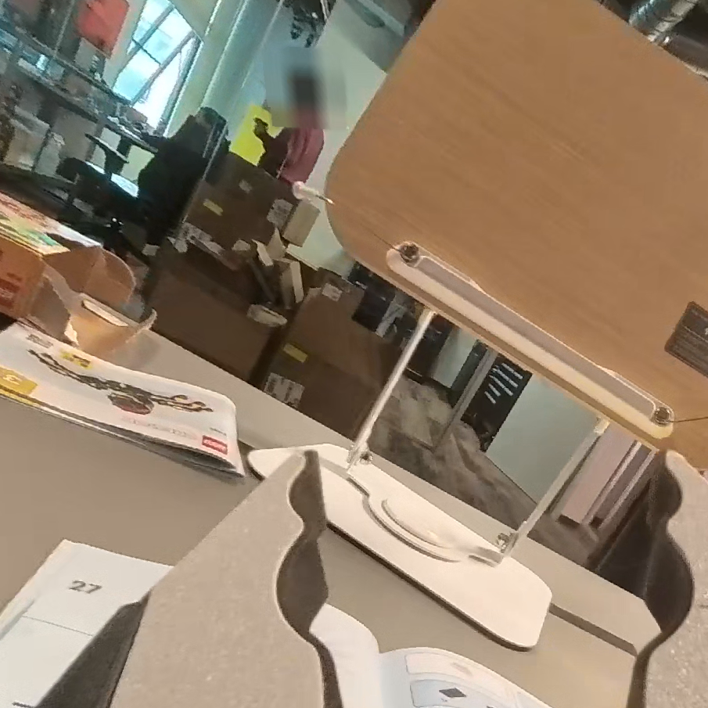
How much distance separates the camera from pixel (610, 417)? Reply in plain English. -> It's roughly 15.5 in from the lens.
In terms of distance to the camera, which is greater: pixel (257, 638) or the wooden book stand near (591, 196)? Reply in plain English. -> the wooden book stand near (591, 196)
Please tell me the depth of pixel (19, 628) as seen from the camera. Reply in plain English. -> Approximately 7.9 in.
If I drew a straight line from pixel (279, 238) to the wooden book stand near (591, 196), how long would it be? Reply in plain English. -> Somewhere around 151.1 in.
